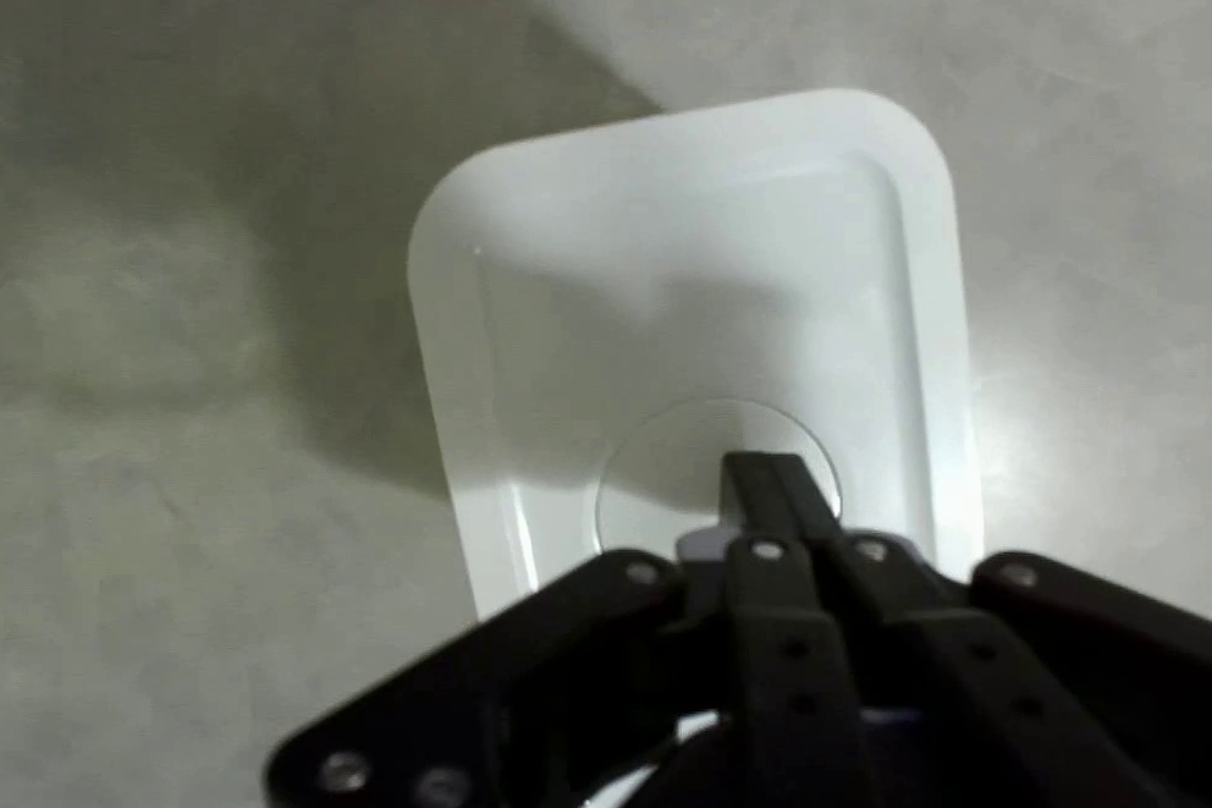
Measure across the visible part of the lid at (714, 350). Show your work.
Actual size ≈ 10.8 cm
Endpoints: (427, 379), (966, 326)
Size in pixels = √((966 − 427)² + (379 − 326)²) = 542 px
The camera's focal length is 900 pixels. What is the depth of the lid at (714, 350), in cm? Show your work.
Distance from the camera = focal length × actual size ÷ size in pixels = 900 × 10.8 ÷ 542 = 17.9 cm
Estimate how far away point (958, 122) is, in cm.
32.4
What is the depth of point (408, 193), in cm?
32.6
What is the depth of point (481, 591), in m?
0.187
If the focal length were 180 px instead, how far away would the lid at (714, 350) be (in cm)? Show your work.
Distance from the camera = focal length × actual size ÷ size in pixels = 180 × 10.8 ÷ 542 = 3.6 cm
